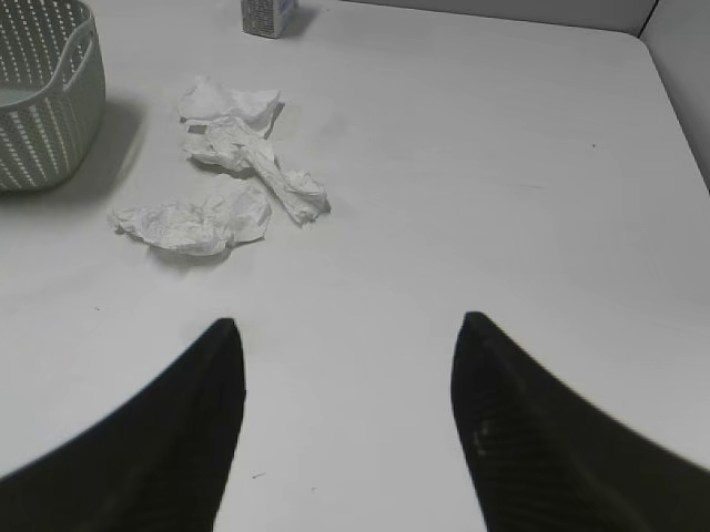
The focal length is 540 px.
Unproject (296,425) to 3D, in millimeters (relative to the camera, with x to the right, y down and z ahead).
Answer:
(-33, 98, 299)

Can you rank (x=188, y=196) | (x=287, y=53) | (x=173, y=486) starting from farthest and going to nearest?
(x=287, y=53) > (x=188, y=196) > (x=173, y=486)

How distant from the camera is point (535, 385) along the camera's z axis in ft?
0.291

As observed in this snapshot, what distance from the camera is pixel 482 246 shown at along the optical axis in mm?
387

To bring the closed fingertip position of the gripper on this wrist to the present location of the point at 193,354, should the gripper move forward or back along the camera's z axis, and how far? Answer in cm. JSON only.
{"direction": "back", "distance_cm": 2.2}

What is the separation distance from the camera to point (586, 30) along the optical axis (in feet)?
1.939

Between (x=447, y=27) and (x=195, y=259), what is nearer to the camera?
(x=195, y=259)

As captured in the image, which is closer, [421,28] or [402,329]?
[402,329]

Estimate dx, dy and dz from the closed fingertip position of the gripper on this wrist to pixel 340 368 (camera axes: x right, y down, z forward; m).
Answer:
(-0.009, 0.047, 0.200)

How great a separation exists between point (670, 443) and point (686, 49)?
40.2cm

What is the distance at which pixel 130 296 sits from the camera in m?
0.348

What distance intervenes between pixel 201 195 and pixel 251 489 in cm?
21.4

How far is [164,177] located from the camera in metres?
0.417

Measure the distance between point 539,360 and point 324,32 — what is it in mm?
399

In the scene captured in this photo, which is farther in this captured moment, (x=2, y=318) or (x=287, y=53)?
(x=287, y=53)

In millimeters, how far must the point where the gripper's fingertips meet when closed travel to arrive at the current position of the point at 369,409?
196

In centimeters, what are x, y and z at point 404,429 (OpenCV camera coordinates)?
(2.6, 10.1, 30.0)

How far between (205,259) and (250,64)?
237 mm

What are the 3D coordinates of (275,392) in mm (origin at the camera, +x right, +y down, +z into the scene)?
(-46, 84, 310)

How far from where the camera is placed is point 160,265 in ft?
1.194

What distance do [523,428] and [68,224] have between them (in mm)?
380

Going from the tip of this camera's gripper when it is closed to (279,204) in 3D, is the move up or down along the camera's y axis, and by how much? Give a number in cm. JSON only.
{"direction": "up", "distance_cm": 5.6}

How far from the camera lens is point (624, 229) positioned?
1.323ft

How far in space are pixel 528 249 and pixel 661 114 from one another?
0.228 metres

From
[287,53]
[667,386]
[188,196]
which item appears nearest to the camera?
[667,386]

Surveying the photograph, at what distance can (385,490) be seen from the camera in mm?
279

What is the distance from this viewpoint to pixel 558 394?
0.284 ft
